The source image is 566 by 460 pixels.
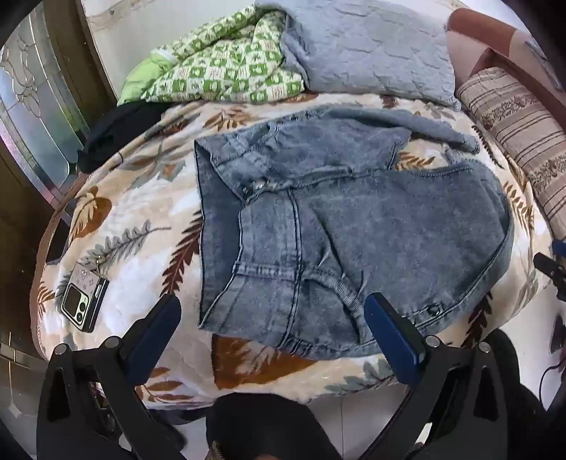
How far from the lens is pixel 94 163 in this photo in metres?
0.398

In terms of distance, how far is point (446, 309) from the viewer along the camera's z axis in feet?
0.522

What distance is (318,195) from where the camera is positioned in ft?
0.873

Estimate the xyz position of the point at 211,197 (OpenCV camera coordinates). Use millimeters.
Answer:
(-83, -47, 290)

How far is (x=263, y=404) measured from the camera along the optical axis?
0.175m

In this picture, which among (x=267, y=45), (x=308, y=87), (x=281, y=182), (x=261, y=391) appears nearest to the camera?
(x=261, y=391)

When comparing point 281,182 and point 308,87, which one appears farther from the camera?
point 308,87

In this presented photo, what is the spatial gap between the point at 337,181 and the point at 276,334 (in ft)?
0.685

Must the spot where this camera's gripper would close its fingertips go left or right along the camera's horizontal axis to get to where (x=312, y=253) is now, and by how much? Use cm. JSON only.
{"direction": "right", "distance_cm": 4.1}

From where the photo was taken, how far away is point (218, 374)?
17.8 cm

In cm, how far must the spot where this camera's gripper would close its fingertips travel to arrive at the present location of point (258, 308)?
5.8

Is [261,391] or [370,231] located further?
[370,231]

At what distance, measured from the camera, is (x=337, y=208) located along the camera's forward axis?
0.812 feet

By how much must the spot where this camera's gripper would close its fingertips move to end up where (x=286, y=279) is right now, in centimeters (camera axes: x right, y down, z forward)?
(1.4, 1.0, 7.1)

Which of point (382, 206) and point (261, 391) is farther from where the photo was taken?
point (382, 206)

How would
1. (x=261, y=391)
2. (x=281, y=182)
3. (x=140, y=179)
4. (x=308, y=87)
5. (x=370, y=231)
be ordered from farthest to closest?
1. (x=308, y=87)
2. (x=140, y=179)
3. (x=281, y=182)
4. (x=370, y=231)
5. (x=261, y=391)

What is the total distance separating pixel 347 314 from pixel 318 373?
6.7 centimetres

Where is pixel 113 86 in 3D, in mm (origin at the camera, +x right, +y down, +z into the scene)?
(-708, -648, 607)

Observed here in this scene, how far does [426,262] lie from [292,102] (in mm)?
476

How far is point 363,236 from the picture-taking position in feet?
0.724

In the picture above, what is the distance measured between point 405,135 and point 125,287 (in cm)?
54.2

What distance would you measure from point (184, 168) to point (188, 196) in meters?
0.080

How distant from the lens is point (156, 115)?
1.526 feet

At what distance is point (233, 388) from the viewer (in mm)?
177

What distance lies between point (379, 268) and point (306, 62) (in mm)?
522

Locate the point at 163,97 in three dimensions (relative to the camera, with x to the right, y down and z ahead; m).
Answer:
(-0.294, -0.363, 0.457)

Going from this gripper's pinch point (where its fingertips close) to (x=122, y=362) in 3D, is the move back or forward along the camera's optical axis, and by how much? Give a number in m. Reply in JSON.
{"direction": "back", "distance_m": 0.077}
